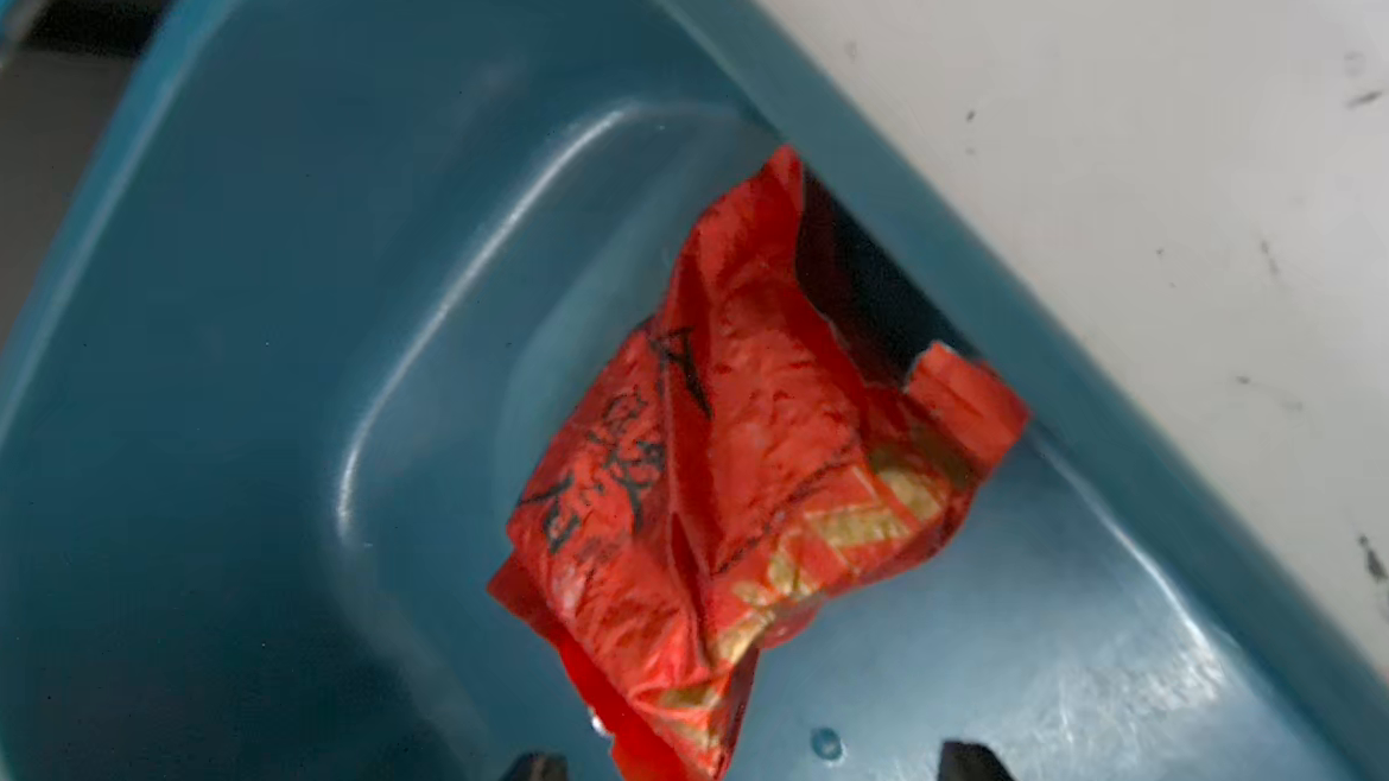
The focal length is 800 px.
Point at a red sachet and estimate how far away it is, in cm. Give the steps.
Position in the image: (750, 480)
Edge pixels: (599, 376), (835, 596)
Span in pixels = √((835 - 599)² + (596 - 376)²) = 323 px
Real span ≈ 4.6 cm
Depth = focal length × real span / span in pixels = 800 × 4.6 / 323 = 11.4 cm
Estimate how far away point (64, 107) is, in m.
0.129
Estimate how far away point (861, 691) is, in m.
0.146
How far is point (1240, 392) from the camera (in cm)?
11.8
